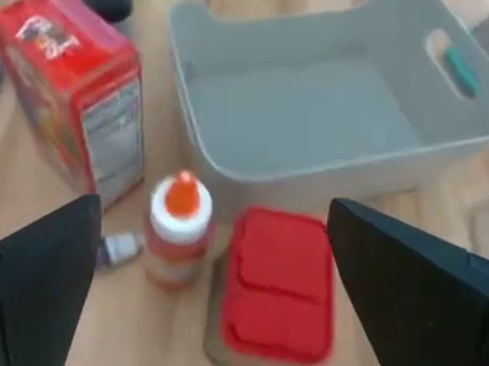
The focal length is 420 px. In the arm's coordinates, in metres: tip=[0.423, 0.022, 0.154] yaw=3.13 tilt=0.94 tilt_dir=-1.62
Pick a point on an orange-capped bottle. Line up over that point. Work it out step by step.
Orange-capped bottle: at (179, 228)
Going straight down, the gripper lands at: (185, 324)
Error right in the image ~ -0.008 m
Error up in the image ~ 0.023 m
Image right, in the arm's axes = (cos(yaw), sin(yaw)) = (cos(3.13), sin(3.13)) = (-1.000, 0.012)
Image up, in the arm's axes = (-sin(yaw), cos(yaw)) = (-0.012, -1.000)
Move = error right * image right + error up * image up = -0.008 * (-1.000, 0.012) + 0.023 * (-0.012, -1.000) = (0.008, -0.023) m
New position = tip + move = (0.423, 0.022) + (0.008, -0.023) = (0.431, -0.001) m
Length of the move = sqrt(0.008**2 + (-0.023)**2) = 0.024 m
Already lined up (within 0.02 m)? 0.024 >= 0.02, so no
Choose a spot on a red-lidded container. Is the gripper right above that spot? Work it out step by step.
Red-lidded container: at (271, 297)
Going straight down, the gripper lands at: (185, 324)
Error right in the image ~ 0.032 m
Error up in the image ~ -0.003 m
Image right, in the arm's axes = (cos(yaw), sin(yaw)) = (cos(3.13), sin(3.13)) = (-1.000, 0.012)
Image up, in the arm's axes = (-sin(yaw), cos(yaw)) = (-0.012, -1.000)
Move = error right * image right + error up * image up = 0.032 * (-1.000, 0.012) + (-0.003) * (-0.012, -1.000) = (-0.032, 0.003) m
New position = tip + move = (0.423, 0.022) + (-0.032, 0.003) = (0.391, 0.025) m
Length of the move = sqrt((-0.032)**2 + 0.003**2) = 0.032 m
Lined up (within 0.02 m)? 0.032 >= 0.02, so no
